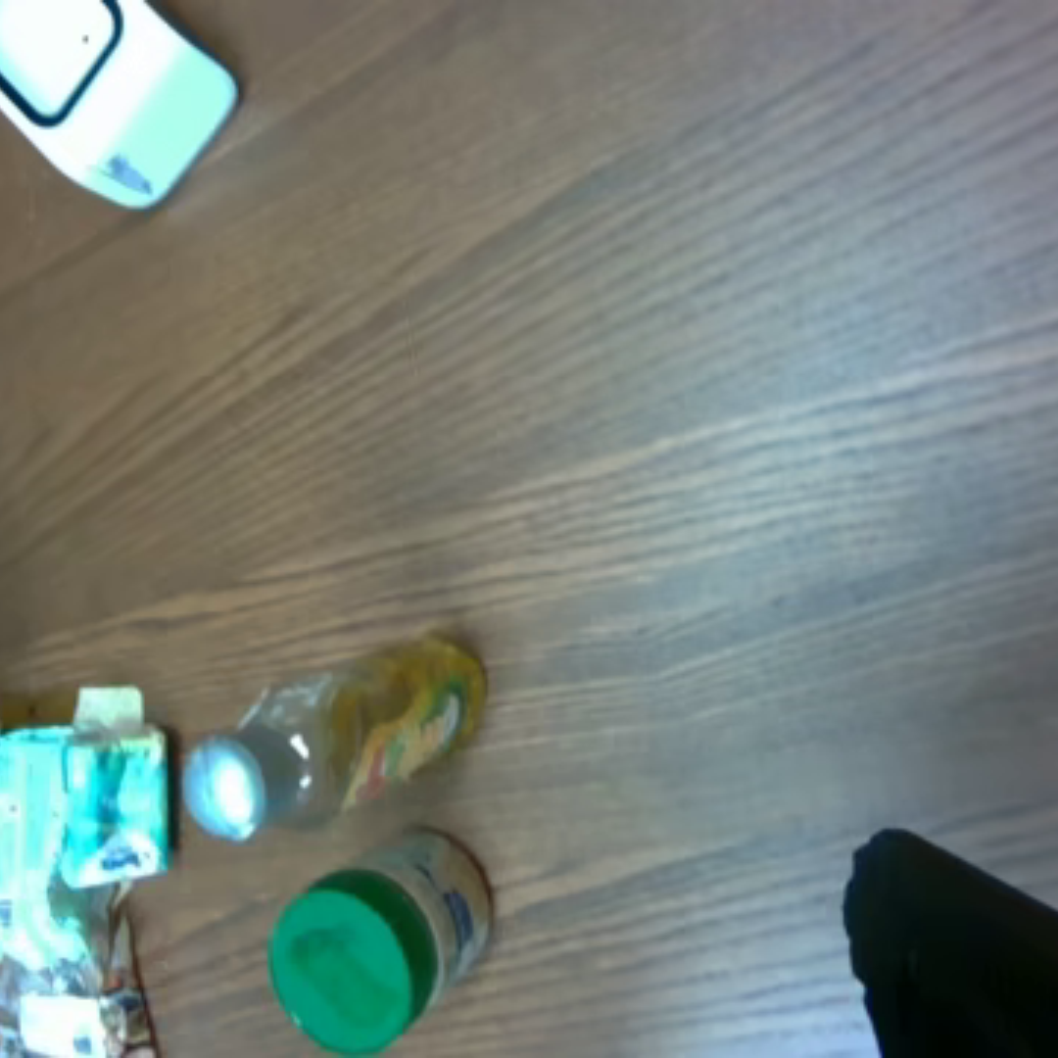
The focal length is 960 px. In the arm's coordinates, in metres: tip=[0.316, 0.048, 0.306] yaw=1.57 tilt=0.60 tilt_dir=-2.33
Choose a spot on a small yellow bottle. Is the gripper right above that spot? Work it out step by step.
Small yellow bottle: pixel (348, 730)
Spot straight below the gripper: (751, 595)
Error right in the picture ≈ -0.117 m
Error up in the picture ≈ -0.042 m
Picture right, in the arm's axes = (cos(yaw), sin(yaw)) = (cos(1.57), sin(1.57)) = (0.001, 1.000)
Picture up, in the arm's axes = (-sin(yaw), cos(yaw)) = (-1.000, 0.001)
Move = error right × picture right + error up × picture up = -0.117 × (0.001, 1.000) + (-0.042) × (-1.000, 0.001) = (0.042, -0.117) m
Target = tip + move = (0.316, 0.048) + (0.042, -0.117) = (0.358, -0.069) m
Length of the move = √(0.042² + (-0.117)²) = 0.124 m
Lined up (within 0.02 m)? 0.124 ≥ 0.02, so no
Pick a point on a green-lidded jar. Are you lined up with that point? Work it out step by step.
Green-lidded jar: pixel (380, 938)
Spot straight below the gripper: (751, 595)
Error right in the picture ≈ -0.121 m
Error up in the picture ≈ -0.130 m
Picture right, in the arm's axes = (cos(yaw), sin(yaw)) = (cos(1.57), sin(1.57)) = (0.001, 1.000)
Picture up, in the arm's axes = (-sin(yaw), cos(yaw)) = (-1.000, 0.001)
Move = error right × picture right + error up × picture up = -0.121 × (0.001, 1.000) + (-0.130) × (-1.000, 0.001) = (0.130, -0.121) m
Target = tip + move = (0.316, 0.048) + (0.130, -0.121) = (0.446, -0.073) m
Length of the move = √(0.130² + (-0.121)²) = 0.178 m
Lined up (within 0.02 m)? 0.178 ≥ 0.02, so no
